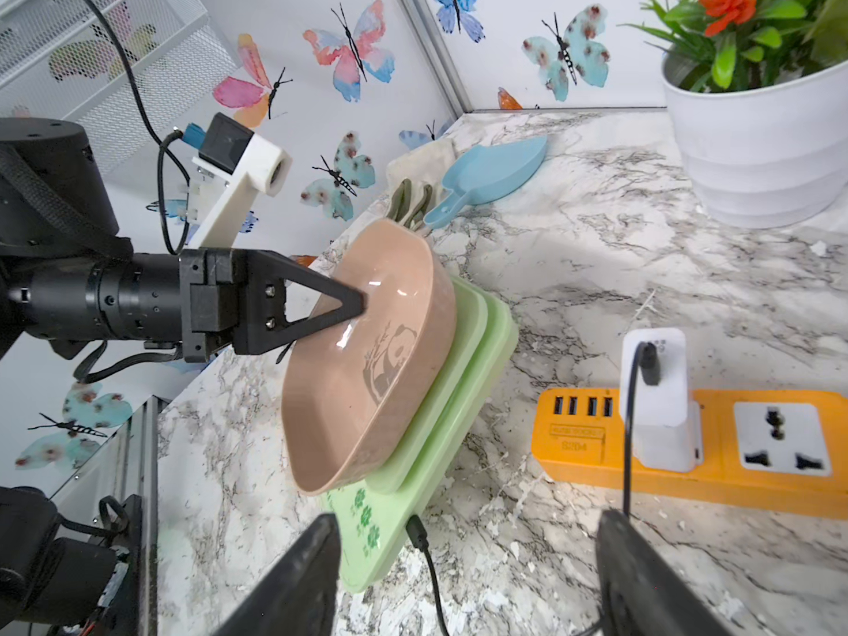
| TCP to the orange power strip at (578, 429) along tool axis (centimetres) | 12 |
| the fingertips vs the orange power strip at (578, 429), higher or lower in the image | lower |
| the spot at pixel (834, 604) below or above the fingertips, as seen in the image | below |
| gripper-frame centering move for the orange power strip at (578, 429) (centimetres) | 7 to the right, 8 down |
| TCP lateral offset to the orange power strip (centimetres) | 7 to the right |
